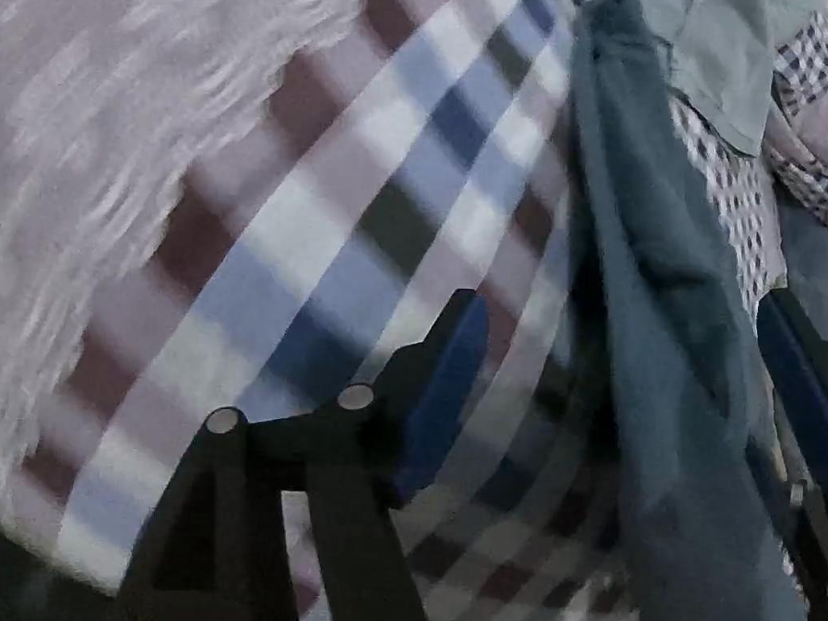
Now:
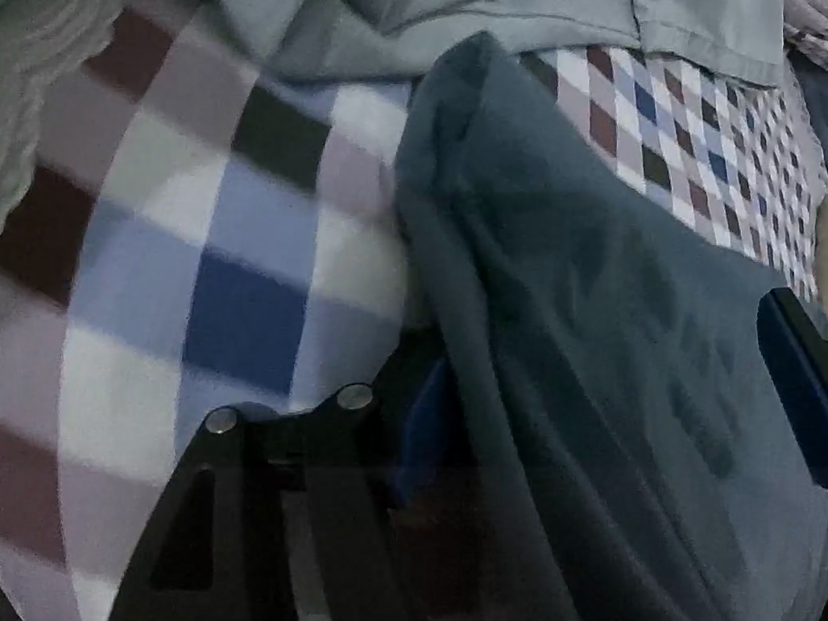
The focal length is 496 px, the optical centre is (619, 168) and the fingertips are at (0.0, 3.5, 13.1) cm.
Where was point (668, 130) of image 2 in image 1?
[677, 135]
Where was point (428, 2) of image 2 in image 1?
out of view
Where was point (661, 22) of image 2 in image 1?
[685, 73]
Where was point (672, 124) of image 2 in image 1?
[679, 135]
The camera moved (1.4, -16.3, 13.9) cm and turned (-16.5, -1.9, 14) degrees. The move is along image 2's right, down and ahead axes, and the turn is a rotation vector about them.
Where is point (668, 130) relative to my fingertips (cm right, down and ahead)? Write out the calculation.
In image 1: (677, 135)
Lens distortion: small
Corrected for the turn = (677, 135) rotated by (16.5, 1.9, -14) degrees = (669, -31)
Disparity in y = -31 - 130 = -161 px
Pixels from centre = -31 - 168 = -199 px
Depth = (focal length * move down - pixels from centre * move ahead) / disparity = (496 * (-16.3) - (-199) * 13.9) / (-161) = (-8084.8 - (-2766.1)) / (-161) = -5318.7 / (-161) = 33.0 cm
Right of the camera = (x - centre x) * depth / focal length = (668 - 619) * 33.0 / 496 = 3.3 cm
Down from the camera = (y - centre y) * depth / focal length = (130 - 168) * 33.0 / 496 = -2.5 cm
From the fingertips = (right, down, depth) - fingertips = (3.3, -2.5, 33.0) - (0.0, 3.5, 13.1) = (3.3, -6.0, 19.9) cm
If I closed now, would that point be between the fingertips? no
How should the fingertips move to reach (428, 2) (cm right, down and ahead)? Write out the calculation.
In image 1: out of view, so can't triangulate
Estimated depth ~ 15.6 cm
Right of the camera ~ -6.6 cm
Down from the camera ~ -5.8 cm
From the fingertips = (right, down, depth) - fingertips = (-6.6, -5.8, 15.6) - (0.0, 3.5, 13.1) = (-6.6, -9.3, 2.5) cm
If I closed now, would that point be between the fingertips? no
